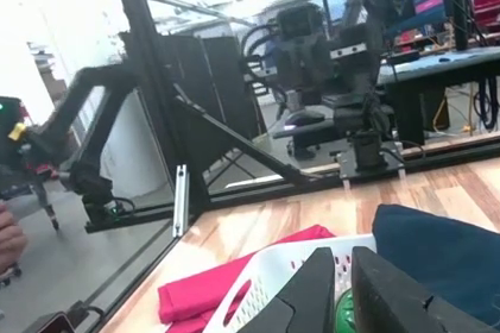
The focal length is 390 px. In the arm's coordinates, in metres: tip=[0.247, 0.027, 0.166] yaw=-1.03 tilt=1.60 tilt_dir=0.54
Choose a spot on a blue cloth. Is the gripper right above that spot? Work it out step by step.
Blue cloth: at (460, 275)
Going straight down, the gripper lands: below the image
Offset right in the image ≈ 0.083 m
Offset up in the image ≈ 0.145 m
Image right, in the arm's axes = (cos(yaw), sin(yaw)) = (cos(-1.03), sin(-1.03)) = (0.515, -0.857)
Image up, in the arm's axes = (-sin(yaw), cos(yaw)) = (0.857, 0.515)
Move = offset right · image right + offset up · image up = 0.083 · (0.515, -0.857) + 0.145 · (0.857, 0.515) = (0.167, 0.004) m
Goal = tip + move = (0.247, 0.027) + (0.167, 0.004) = (0.414, 0.031) m
Distance to move = √(0.167² + 0.004²) = 0.167 m
Lined up (within 0.02 m)? 0.167 ≥ 0.02, so no
